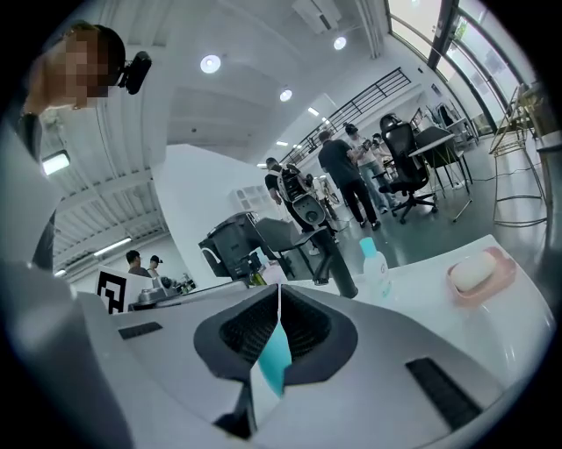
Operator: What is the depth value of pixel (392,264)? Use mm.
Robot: about 851 millimetres
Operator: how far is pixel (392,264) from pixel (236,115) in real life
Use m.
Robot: about 6.862 metres
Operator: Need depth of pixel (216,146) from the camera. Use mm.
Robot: about 5798 millimetres
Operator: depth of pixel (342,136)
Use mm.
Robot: about 4395 millimetres
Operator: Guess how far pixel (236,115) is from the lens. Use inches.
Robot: about 185.9 inches
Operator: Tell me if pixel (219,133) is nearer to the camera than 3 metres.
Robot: no
